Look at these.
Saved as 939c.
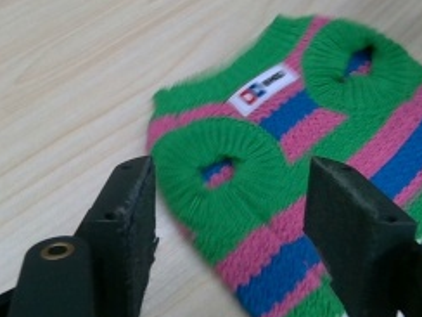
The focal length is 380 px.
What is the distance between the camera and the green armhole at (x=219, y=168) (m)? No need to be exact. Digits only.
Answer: 0.18
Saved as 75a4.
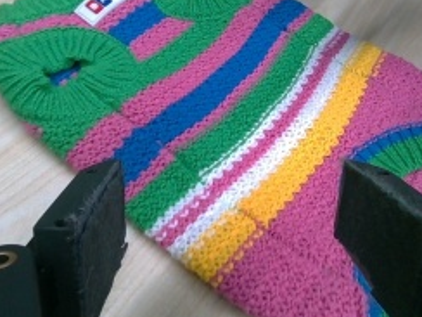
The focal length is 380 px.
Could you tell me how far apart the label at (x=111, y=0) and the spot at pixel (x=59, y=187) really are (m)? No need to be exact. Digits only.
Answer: 0.10
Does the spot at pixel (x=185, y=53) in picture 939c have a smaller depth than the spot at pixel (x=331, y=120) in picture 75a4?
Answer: no
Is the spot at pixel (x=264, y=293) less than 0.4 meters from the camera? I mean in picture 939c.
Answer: yes
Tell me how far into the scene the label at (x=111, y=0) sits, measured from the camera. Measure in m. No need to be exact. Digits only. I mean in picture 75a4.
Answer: 0.19
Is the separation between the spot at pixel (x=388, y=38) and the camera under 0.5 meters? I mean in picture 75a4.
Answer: yes
